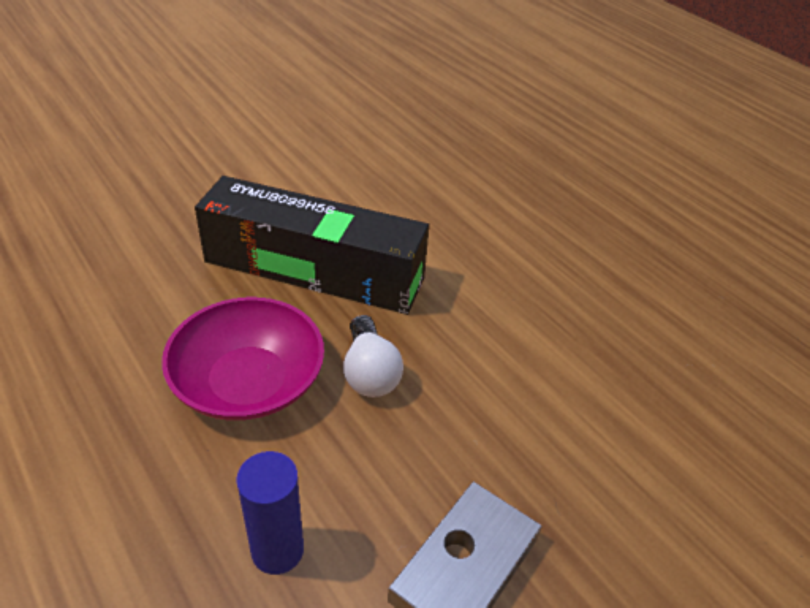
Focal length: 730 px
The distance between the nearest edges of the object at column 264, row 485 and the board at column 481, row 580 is 1.6 in.
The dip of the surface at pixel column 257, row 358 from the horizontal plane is 0°.
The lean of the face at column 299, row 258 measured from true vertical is 0°.
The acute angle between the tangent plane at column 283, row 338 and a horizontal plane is 34°.
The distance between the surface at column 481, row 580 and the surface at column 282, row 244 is 8.5 in.
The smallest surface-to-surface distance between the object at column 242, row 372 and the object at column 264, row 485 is 1.9 in.
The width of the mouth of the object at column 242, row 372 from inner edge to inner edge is 3.0 in.
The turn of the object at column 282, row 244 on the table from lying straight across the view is 17°.
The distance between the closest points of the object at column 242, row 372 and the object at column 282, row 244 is 1.3 in.
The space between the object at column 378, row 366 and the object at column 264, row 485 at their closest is 2.9 in.
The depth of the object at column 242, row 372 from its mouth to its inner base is 0.7 in.
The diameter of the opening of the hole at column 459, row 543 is 0.5 in.
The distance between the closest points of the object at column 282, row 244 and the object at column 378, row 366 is 1.0 in.
